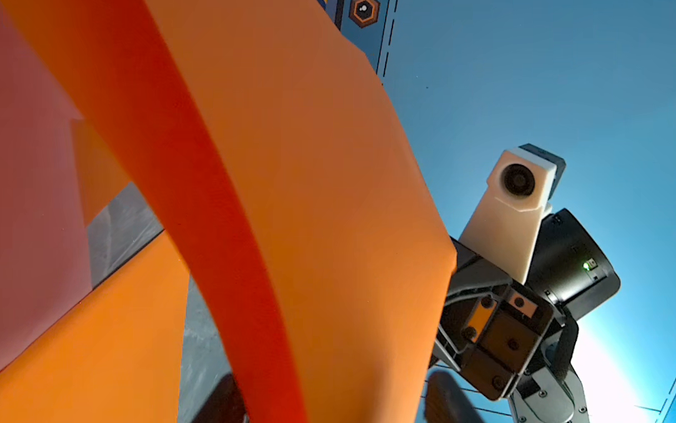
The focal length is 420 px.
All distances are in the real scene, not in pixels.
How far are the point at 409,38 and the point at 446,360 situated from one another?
458 millimetres

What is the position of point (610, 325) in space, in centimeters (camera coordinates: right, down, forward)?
(46.1, 17.4, 73.4)

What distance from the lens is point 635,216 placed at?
658 millimetres

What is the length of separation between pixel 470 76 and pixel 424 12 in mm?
112

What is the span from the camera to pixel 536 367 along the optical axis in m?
0.352

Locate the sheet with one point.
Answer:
[245, 179]

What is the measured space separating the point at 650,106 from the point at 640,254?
22.6 centimetres

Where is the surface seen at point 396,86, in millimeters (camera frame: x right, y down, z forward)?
(89, -180, 621)

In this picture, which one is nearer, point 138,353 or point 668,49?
point 138,353

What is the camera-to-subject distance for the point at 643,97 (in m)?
0.590

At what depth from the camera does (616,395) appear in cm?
78.5

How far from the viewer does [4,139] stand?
5.98 inches

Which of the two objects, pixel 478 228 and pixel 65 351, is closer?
pixel 65 351

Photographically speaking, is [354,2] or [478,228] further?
[354,2]

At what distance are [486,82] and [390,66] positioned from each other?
145 millimetres

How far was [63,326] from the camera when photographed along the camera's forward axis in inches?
8.43

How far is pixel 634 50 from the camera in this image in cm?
56.9

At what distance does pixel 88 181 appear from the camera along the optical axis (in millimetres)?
207
